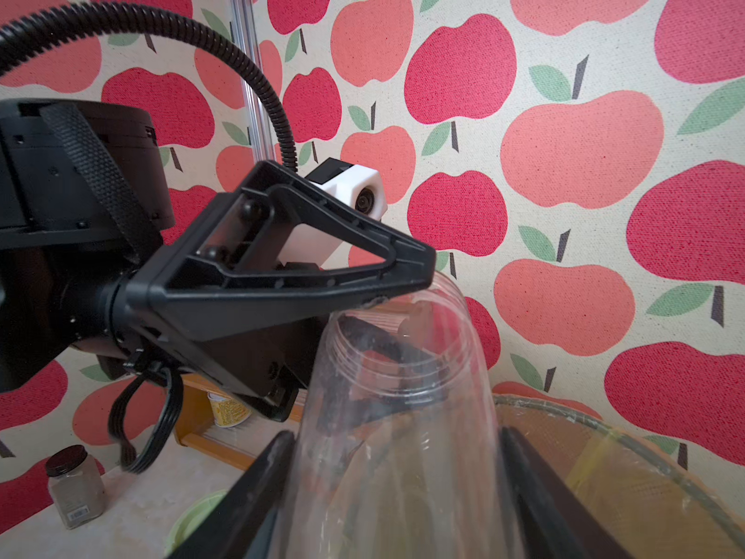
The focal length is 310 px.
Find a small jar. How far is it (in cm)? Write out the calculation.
Position in the image: (76, 494)
Opposite edges: (61, 450), (93, 519)
Size in pixels = √((93 - 61)² + (519 - 450)²) = 76 px
Real size ≈ 11.4 cm
Depth = focal length · real size / size in pixels = 310 · 11.4 / 76 = 46.5 cm
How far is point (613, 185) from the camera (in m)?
0.407
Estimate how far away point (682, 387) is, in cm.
40.8
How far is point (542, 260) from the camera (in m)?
0.476
